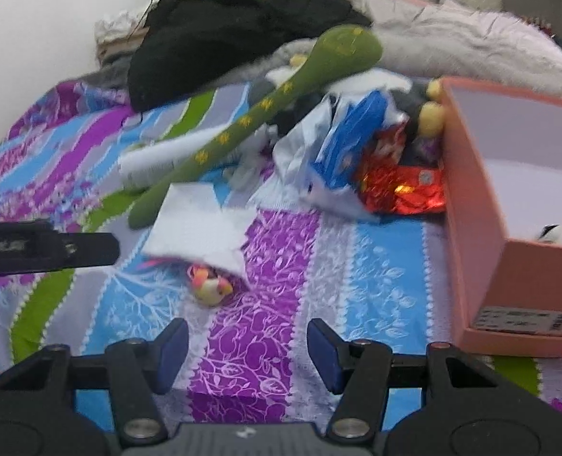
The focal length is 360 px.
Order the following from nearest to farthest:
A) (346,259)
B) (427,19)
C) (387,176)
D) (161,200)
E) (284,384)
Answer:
(284,384)
(346,259)
(387,176)
(161,200)
(427,19)

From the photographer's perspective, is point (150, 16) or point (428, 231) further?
point (150, 16)

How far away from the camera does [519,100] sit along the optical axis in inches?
15.53

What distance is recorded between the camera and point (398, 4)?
0.997 meters

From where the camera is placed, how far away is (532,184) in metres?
0.405

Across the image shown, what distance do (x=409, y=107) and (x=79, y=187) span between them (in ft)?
1.592

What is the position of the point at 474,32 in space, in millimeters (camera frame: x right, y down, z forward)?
(609, -601, 856)

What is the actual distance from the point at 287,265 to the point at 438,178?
0.200 m

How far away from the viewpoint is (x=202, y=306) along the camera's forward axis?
1.029ft

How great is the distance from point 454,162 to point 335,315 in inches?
7.94

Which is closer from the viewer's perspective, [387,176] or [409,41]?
[387,176]

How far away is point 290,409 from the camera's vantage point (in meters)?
0.235

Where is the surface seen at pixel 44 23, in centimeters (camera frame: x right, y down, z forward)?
(-111.1, -102.1, 122.5)

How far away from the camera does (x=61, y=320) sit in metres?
0.301

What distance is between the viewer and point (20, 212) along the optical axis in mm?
457

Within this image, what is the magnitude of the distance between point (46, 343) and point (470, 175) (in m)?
0.426

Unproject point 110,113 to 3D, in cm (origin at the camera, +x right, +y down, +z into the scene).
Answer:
(-37.1, -25.9, 69.5)

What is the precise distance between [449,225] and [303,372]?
20.6 centimetres

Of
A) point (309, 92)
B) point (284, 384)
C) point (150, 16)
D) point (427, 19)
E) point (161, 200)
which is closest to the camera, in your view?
point (284, 384)

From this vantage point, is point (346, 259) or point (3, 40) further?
point (3, 40)

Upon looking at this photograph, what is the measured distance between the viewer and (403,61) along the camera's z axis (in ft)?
2.073

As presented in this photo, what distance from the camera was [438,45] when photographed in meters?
0.625

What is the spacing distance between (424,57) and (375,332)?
593 mm
